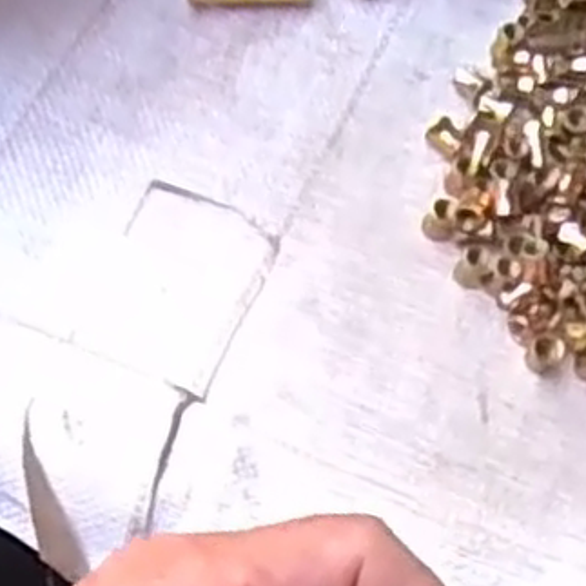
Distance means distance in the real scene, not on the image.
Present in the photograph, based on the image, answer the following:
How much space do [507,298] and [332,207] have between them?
5.9 cm

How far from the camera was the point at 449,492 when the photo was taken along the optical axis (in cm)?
32.8

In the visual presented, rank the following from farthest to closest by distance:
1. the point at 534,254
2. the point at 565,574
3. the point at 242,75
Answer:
1. the point at 242,75
2. the point at 534,254
3. the point at 565,574

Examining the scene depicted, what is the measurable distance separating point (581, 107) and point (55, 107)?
6.38 inches

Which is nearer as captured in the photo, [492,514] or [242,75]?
[492,514]

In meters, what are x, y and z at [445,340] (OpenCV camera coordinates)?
(0.044, 0.014, 0.348)

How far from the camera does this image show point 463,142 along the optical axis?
0.37 metres

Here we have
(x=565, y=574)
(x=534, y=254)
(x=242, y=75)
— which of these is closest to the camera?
(x=565, y=574)

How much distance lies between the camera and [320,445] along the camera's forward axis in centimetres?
33.0

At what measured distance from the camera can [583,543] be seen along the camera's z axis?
0.32 m

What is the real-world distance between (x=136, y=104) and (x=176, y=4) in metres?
0.04

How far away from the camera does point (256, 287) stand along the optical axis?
351 mm

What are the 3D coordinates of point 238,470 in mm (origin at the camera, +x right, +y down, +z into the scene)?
(-15, 48, 318)

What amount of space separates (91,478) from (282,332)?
0.223ft

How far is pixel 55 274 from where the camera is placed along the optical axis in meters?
0.35

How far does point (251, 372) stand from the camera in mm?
337

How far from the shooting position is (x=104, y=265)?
13.80 inches

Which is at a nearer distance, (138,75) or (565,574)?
(565,574)

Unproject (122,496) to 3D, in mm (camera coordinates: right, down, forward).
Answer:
(-46, 55, 319)

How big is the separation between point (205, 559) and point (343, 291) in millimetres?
143

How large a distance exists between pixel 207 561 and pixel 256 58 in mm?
208

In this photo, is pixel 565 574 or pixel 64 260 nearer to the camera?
pixel 565 574

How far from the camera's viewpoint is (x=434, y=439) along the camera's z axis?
1.099 ft
